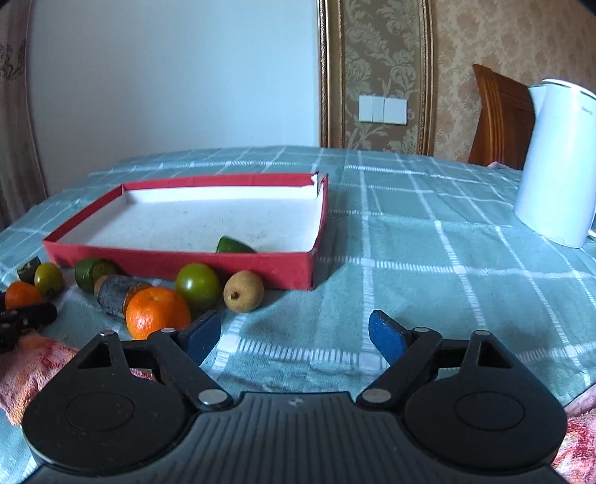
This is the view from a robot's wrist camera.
### Would the red box near (x=154, y=227) mostly fit inside a crop of the image's left half?
A) yes
B) no
A

### Which way should I slide the picture under the crop box to centre the green fruit near (x=197, y=283), right or left?
A) left
B) right
B

